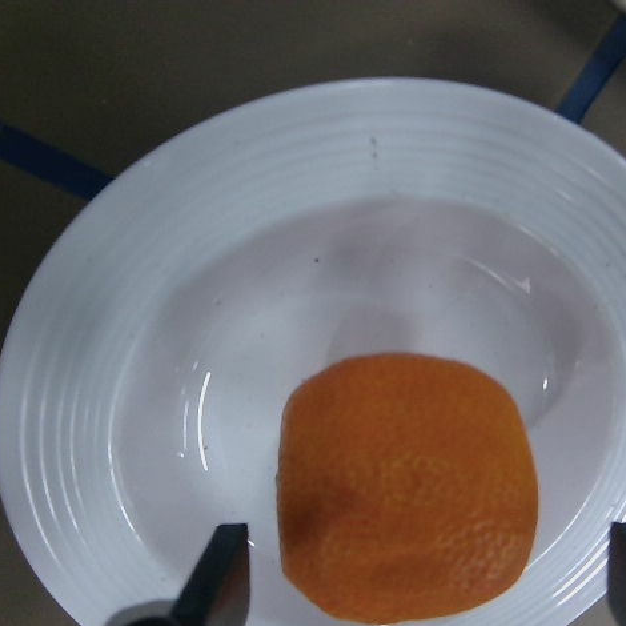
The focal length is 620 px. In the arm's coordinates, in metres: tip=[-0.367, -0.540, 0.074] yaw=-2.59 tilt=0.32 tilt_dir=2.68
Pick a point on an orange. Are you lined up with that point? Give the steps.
Orange: pixel (405, 488)
Going straight down, the gripper lands at: (421, 539)
Offset right in the picture ≈ -0.003 m
Offset up in the picture ≈ 0.011 m
Picture right, in the arm's axes = (cos(yaw), sin(yaw)) = (cos(-2.59), sin(-2.59)) = (-0.852, -0.524)
Picture up, in the arm's axes = (-sin(yaw), cos(yaw)) = (0.524, -0.852)
Move = offset right × picture right + offset up × picture up = -0.003 × (-0.852, -0.524) + 0.011 × (0.524, -0.852) = (0.008, -0.008) m
New position = tip + move = (-0.367, -0.540) + (0.008, -0.008) = (-0.359, -0.548) m
Length of the move = √(0.008² + (-0.008)²) = 0.011 m
Lined up (within 0.02 m)? 0.011 < 0.02, so yes
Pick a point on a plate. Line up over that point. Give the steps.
Plate: pixel (93, 307)
Going straight down, the gripper lands at: (421, 539)
Offset right in the picture ≈ -0.082 m
Offset up in the picture ≈ 0.055 m
Picture right, in the arm's axes = (cos(yaw), sin(yaw)) = (cos(-2.59), sin(-2.59)) = (-0.852, -0.524)
Picture up, in the arm's axes = (-sin(yaw), cos(yaw)) = (0.524, -0.852)
Move = offset right × picture right + offset up × picture up = -0.082 × (-0.852, -0.524) + 0.055 × (0.524, -0.852) = (0.099, -0.004) m
New position = tip + move = (-0.367, -0.540) + (0.099, -0.004) = (-0.268, -0.544) m
Length of the move = √(0.099² + (-0.004)²) = 0.099 m
Lined up already (within 0.02 m)? 0.099 ≥ 0.02, so no
